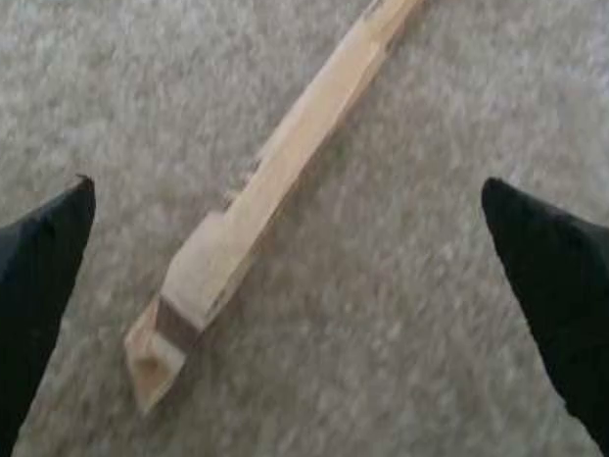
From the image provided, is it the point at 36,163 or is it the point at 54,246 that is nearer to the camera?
the point at 54,246

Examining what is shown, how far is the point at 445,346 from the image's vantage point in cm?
14.0

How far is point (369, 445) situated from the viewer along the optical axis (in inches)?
4.89

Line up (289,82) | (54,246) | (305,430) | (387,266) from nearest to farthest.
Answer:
(54,246)
(305,430)
(387,266)
(289,82)

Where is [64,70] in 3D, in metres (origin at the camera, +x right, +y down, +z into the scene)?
(-0.099, -0.049, 0.185)

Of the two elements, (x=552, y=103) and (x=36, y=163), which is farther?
(x=552, y=103)

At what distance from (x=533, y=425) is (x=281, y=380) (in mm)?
66

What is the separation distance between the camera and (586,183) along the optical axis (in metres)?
0.175

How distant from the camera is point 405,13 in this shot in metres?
0.216

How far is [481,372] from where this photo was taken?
5.41 inches

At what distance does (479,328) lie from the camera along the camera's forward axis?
0.143m

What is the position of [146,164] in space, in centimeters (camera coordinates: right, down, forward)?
(-5.6, -1.7, 16.3)

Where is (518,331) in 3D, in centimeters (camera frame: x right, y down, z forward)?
(6.0, 2.2, 14.4)

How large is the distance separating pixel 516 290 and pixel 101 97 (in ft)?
0.495

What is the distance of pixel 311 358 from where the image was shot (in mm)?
134

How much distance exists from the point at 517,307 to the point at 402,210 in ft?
0.130

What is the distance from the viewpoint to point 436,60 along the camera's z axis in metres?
0.204

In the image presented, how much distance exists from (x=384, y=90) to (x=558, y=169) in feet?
0.212

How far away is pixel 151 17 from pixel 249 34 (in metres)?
0.046

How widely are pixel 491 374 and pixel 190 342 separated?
0.082m

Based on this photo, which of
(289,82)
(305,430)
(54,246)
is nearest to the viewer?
(54,246)

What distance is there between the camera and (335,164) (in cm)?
16.9

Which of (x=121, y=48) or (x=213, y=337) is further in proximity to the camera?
(x=121, y=48)
